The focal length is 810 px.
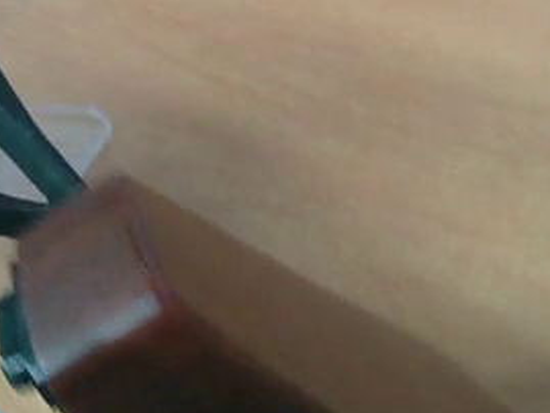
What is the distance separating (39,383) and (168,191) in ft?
1.036

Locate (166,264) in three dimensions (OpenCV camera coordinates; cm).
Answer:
(-1.8, 0.9, 13.6)

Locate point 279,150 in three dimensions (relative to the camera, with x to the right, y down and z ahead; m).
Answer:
(0.002, -0.030, 0.425)

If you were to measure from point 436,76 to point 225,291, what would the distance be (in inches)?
11.20

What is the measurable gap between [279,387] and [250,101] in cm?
32.8

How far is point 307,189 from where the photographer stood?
0.401 meters

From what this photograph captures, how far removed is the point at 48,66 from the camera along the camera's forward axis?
581mm

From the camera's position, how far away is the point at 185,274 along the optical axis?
5.46 inches

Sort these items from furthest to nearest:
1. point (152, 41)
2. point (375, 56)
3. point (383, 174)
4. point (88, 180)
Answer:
point (152, 41), point (88, 180), point (375, 56), point (383, 174)

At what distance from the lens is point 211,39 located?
20.14 inches

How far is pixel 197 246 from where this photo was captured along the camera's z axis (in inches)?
6.11

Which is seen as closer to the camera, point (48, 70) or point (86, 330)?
point (86, 330)

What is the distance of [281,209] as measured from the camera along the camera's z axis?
401 mm

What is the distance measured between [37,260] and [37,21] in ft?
1.758

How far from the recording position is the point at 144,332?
0.128 m

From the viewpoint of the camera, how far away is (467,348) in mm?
318

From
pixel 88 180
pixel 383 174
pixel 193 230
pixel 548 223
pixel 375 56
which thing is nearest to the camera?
pixel 193 230

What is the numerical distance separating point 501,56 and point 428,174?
76mm

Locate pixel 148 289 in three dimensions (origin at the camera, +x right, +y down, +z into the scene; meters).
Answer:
(-0.020, 0.013, 0.129)

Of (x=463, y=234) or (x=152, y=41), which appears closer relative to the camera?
(x=463, y=234)

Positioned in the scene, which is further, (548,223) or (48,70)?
(48,70)

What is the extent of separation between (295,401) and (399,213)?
23.0 cm

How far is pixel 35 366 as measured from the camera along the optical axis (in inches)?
5.08
